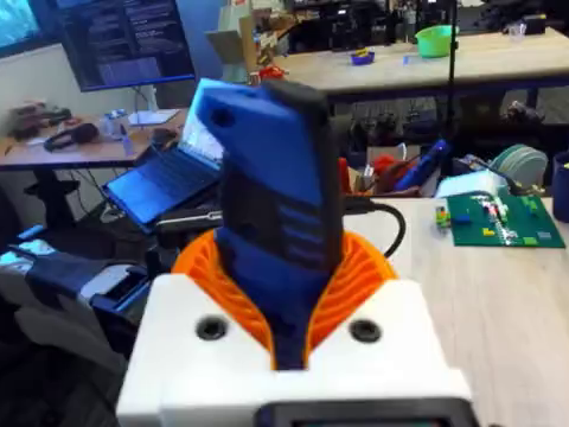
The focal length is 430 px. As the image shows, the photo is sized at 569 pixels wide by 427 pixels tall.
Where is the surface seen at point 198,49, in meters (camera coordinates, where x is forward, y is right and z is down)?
(2.323, -0.466, -0.890)

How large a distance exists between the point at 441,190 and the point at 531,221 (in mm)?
215

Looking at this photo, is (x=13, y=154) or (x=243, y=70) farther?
(x=243, y=70)

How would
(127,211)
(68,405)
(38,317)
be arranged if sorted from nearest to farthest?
(38,317) → (127,211) → (68,405)

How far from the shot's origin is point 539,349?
0.52 m

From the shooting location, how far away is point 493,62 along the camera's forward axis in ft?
6.85

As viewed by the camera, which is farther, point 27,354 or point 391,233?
point 27,354

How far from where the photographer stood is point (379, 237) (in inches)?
30.16

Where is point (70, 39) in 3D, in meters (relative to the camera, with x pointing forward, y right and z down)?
(1.876, -0.943, -0.767)

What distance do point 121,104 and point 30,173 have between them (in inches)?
40.97

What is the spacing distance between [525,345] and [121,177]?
1022 mm

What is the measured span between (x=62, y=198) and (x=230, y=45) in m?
1.11

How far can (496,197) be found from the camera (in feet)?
2.67

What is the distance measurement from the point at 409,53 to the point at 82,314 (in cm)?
243.9

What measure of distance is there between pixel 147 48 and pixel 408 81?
1.17 meters

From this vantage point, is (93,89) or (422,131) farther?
(422,131)

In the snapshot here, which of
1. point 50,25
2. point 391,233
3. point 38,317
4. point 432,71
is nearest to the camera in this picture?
point 38,317

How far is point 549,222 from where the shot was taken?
737 mm

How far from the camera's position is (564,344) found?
20.65 inches

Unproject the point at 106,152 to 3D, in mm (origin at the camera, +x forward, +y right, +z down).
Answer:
(1676, -697, -239)

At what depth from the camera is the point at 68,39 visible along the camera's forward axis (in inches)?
74.00

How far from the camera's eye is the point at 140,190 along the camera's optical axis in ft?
3.61

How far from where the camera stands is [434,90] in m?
2.00
